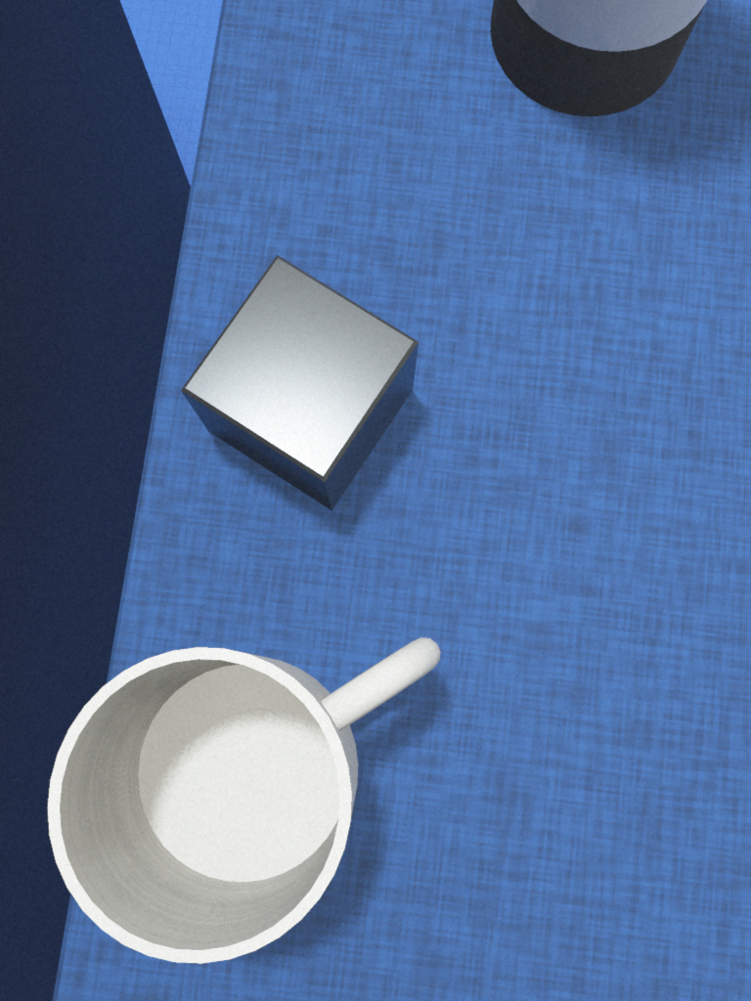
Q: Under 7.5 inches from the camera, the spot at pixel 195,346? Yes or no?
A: No
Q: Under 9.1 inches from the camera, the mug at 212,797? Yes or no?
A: No
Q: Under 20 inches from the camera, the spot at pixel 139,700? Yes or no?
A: Yes
